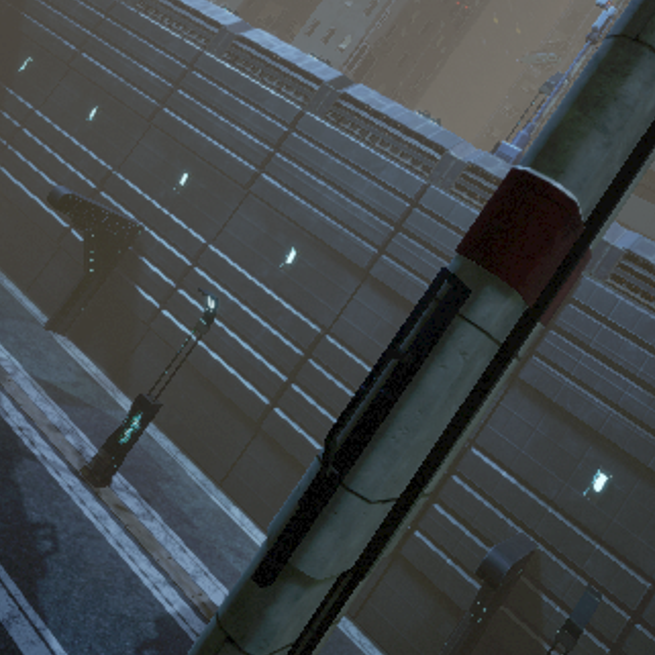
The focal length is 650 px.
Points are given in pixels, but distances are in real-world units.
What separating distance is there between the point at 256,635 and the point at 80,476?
42.2ft

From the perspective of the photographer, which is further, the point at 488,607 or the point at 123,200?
the point at 123,200

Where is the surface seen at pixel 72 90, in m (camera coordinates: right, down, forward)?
(-10.75, -10.44, 29.86)

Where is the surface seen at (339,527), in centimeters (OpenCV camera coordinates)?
(18, 191, 668)

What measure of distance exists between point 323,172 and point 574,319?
1022 cm

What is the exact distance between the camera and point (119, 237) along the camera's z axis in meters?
25.5

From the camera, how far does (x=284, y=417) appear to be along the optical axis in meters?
21.8

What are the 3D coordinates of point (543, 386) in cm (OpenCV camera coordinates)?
(624, 166, 1814)

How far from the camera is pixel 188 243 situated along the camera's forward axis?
24965mm

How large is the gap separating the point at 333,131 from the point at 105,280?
33.8 ft

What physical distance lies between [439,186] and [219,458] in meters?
11.5

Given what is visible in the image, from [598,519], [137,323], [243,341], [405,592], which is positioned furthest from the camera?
[137,323]

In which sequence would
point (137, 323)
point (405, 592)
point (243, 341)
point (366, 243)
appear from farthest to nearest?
point (137, 323) > point (243, 341) > point (366, 243) > point (405, 592)

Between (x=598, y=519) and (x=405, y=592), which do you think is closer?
(x=598, y=519)

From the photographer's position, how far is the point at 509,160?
2121cm

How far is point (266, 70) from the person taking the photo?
25.7m

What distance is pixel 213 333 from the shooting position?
2367 cm

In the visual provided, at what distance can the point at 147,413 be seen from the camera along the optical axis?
18.2m

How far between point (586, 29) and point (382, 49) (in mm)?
30543

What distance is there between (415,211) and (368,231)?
5.71ft

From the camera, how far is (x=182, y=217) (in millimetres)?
25638

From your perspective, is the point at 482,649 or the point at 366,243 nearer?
the point at 482,649

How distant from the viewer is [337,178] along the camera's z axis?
74.3 ft
